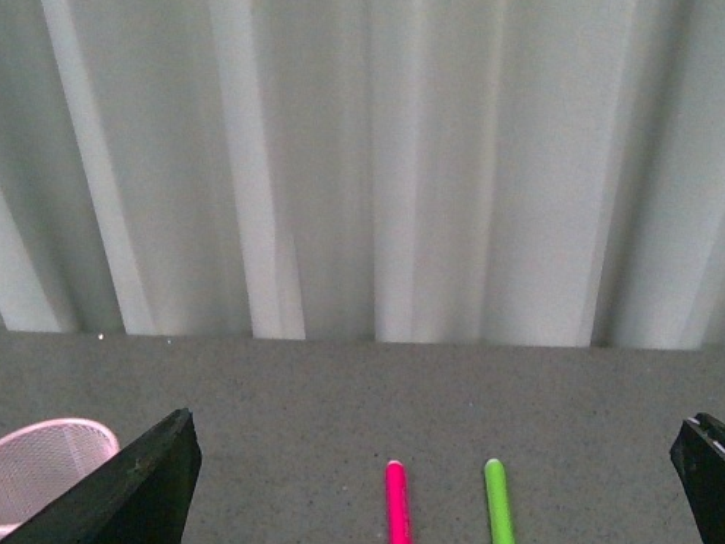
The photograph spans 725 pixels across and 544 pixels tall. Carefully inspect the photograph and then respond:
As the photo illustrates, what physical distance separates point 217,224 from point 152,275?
0.293 feet

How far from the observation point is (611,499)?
0.443 metres

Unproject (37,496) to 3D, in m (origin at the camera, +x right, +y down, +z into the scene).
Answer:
(-0.208, 0.144, 0.369)

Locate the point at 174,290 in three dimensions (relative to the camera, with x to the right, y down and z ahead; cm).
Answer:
(-21.1, 2.1, 66.0)

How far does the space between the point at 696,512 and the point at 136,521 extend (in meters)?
0.086

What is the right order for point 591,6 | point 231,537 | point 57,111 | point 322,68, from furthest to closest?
1. point 57,111
2. point 322,68
3. point 591,6
4. point 231,537

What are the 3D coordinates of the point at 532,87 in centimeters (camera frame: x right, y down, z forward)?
(15.6, -16.8, 53.3)

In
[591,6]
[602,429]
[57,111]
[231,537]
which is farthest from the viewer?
[57,111]

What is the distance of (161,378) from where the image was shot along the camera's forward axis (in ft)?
1.962

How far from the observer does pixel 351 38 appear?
1.803ft

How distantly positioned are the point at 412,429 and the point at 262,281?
0.751 ft

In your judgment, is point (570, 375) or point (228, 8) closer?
point (228, 8)

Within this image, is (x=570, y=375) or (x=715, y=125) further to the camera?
(x=570, y=375)

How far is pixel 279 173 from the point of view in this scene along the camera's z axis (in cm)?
56.8

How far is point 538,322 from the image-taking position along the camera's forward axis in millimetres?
637

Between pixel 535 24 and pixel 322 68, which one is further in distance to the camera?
pixel 322 68

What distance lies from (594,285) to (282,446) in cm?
35.4

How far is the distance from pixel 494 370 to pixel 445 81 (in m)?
0.291

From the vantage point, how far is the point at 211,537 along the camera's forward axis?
42.3 centimetres

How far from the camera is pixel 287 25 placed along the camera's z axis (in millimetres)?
524

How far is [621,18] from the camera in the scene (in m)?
0.470

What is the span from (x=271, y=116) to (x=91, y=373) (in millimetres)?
325

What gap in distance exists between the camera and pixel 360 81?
56.6 centimetres
